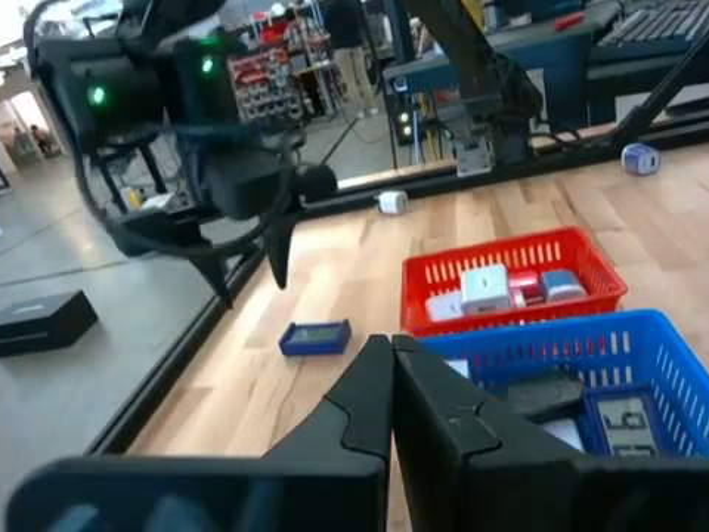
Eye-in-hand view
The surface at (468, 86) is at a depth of 63 cm.
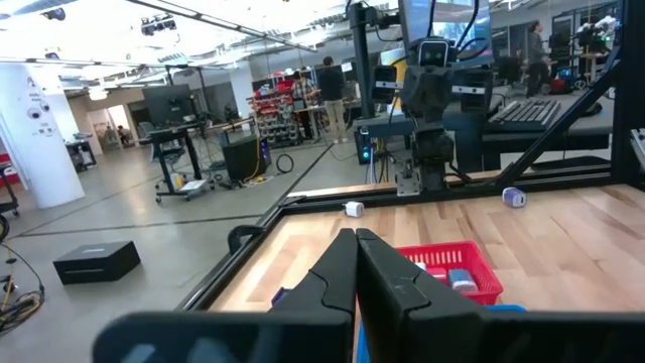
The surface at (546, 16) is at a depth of 422 cm.
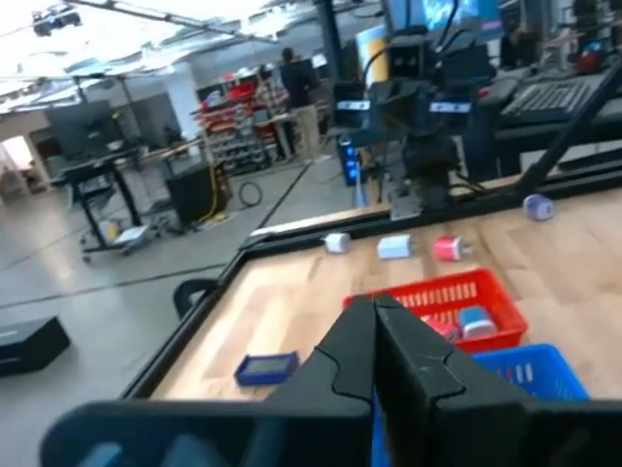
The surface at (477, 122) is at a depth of 96 cm.
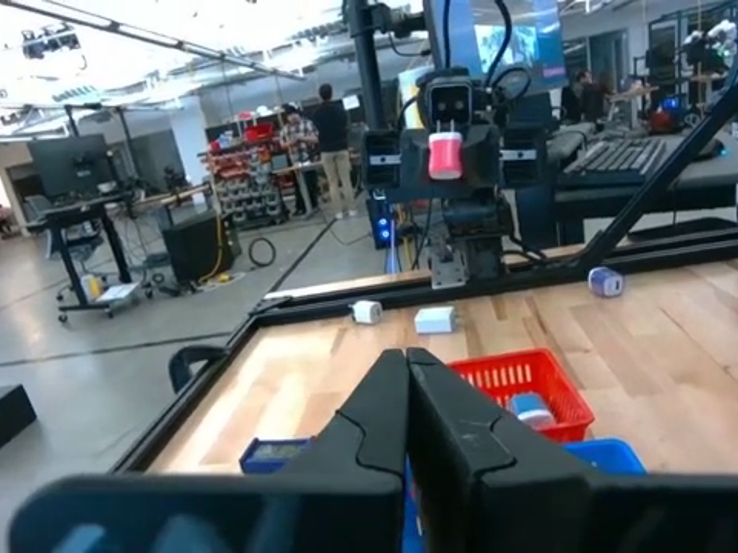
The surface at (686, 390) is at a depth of 43 cm.
